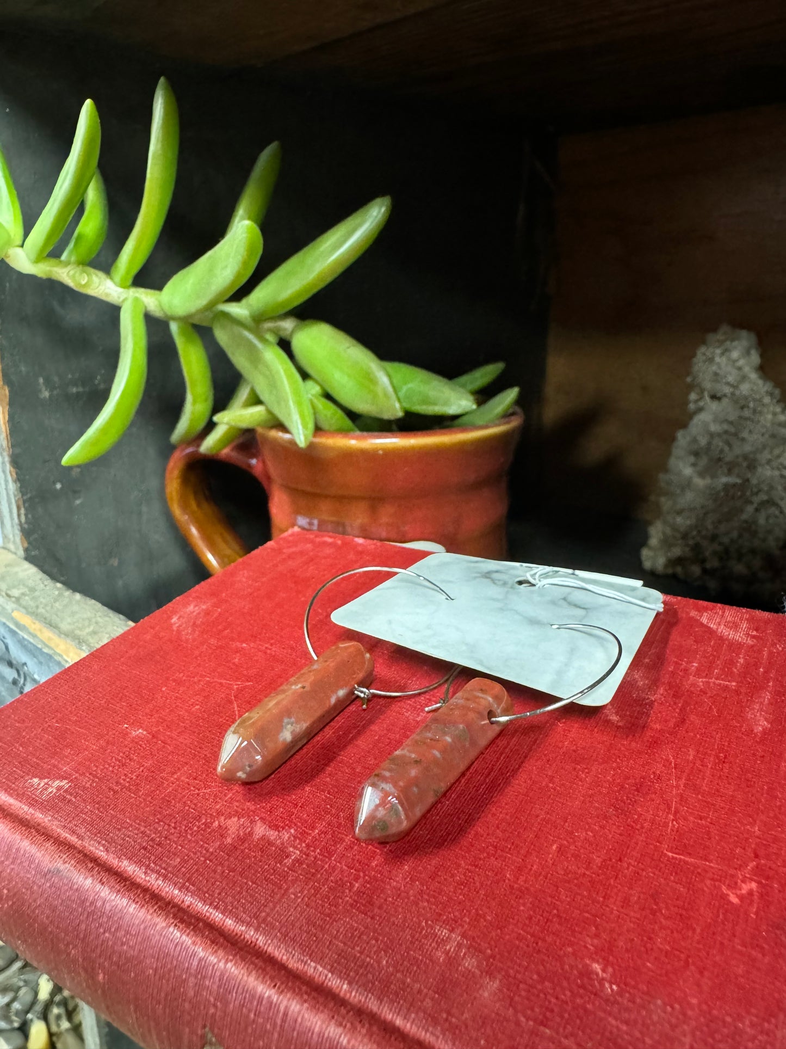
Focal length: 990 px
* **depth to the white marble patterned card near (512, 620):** 230 millimetres
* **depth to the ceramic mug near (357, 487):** 313 millimetres
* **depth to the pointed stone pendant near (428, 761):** 177 millimetres
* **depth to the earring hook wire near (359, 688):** 210 millimetres
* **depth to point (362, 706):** 210 millimetres
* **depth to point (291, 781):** 189 millimetres
